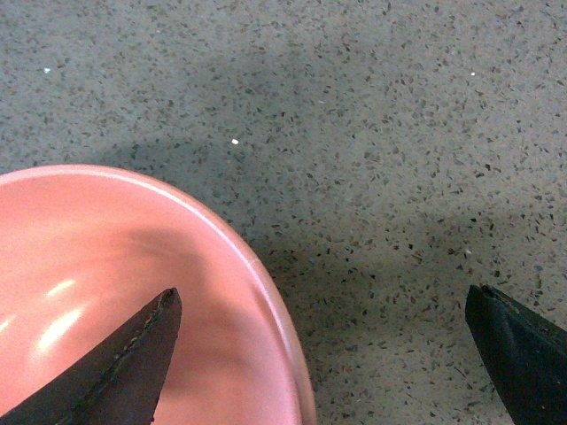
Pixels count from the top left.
The gripper is lined up with the bowl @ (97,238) once it moves 7 cm left and 0 cm up.
